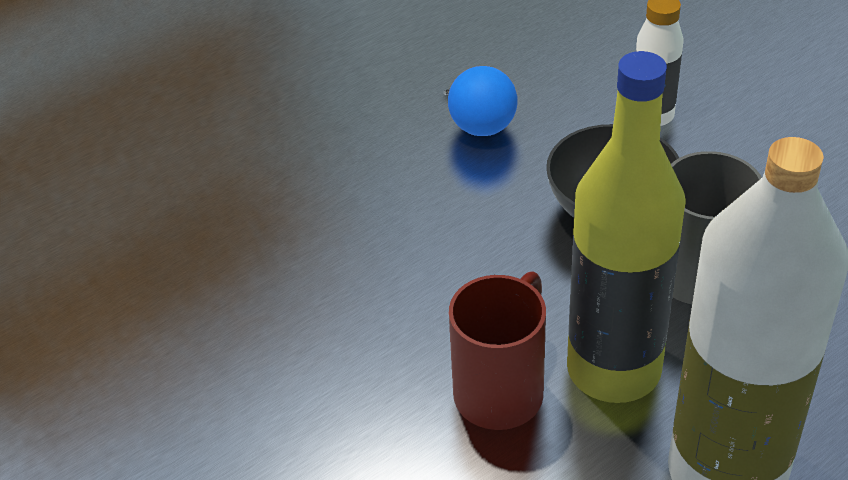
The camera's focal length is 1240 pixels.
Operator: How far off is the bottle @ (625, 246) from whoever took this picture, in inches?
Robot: Roughly 33.4 inches.
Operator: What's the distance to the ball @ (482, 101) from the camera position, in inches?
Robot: It's roughly 45.5 inches from the lens.
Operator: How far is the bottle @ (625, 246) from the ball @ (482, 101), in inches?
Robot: Looks like 13.6 inches.
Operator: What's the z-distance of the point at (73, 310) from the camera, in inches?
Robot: 42.1 inches from the camera.
